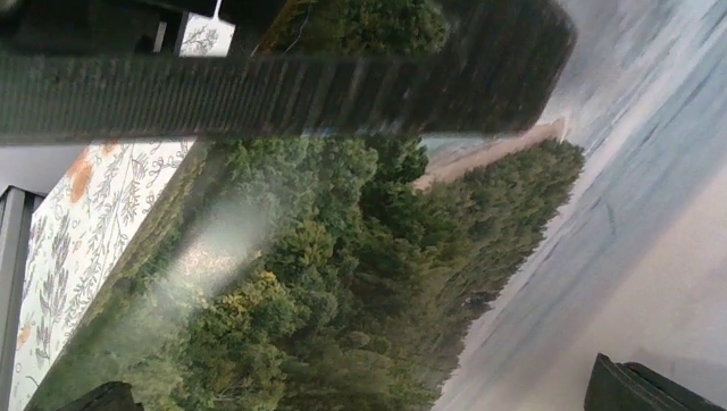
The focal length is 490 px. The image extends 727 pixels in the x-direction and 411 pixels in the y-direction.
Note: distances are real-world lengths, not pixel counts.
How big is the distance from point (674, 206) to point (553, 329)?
36mm

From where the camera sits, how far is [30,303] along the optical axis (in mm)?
311

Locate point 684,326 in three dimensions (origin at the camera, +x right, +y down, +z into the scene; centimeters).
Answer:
(6.2, 2.3, 9.3)

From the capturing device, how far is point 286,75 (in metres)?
0.055

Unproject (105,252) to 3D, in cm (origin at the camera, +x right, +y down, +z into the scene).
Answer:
(-14.4, 2.6, 26.7)

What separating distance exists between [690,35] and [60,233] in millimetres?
351

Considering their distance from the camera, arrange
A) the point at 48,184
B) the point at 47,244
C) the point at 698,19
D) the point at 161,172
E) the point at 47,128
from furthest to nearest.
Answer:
the point at 48,184 → the point at 47,244 → the point at 161,172 → the point at 698,19 → the point at 47,128

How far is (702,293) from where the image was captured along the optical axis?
0.094 m

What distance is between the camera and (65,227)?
0.321 meters

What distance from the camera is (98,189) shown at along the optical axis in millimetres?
307

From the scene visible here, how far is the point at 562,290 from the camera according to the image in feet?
0.361

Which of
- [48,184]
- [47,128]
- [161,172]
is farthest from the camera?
[48,184]

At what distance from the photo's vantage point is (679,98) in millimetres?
111

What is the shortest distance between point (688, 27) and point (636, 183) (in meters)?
0.040

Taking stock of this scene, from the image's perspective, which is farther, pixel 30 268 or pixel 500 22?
pixel 30 268

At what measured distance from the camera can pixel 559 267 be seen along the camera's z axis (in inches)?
4.43

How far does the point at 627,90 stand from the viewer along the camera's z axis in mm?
119

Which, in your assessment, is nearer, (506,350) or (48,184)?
(506,350)

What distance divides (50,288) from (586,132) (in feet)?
1.031

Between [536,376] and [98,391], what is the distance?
8.8 cm

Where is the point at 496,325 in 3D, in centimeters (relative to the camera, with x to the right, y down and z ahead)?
(3.2, 2.9, 11.6)
